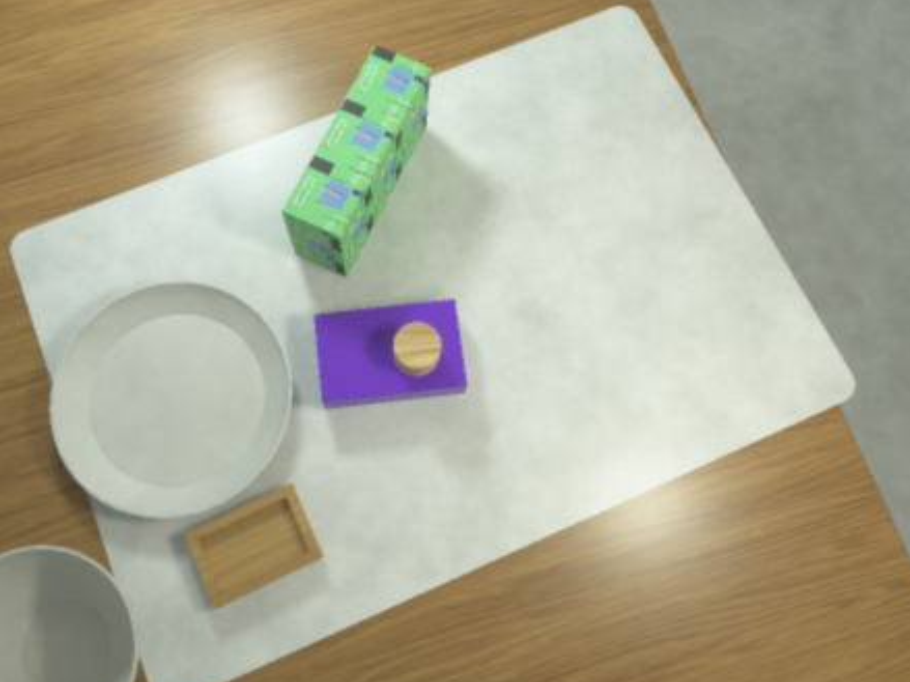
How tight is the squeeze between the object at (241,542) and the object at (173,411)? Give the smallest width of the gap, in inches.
0.4 inches
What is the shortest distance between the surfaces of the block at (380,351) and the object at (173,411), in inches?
1.0 inches
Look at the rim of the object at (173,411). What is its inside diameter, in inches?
7.8 inches
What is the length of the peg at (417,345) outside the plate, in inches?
1.1 inches
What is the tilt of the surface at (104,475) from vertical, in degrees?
55 deg
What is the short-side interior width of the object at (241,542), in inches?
1.9 inches
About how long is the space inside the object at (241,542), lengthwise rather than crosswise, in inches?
3.0 inches
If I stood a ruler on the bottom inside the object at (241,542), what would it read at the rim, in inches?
0.3 inches
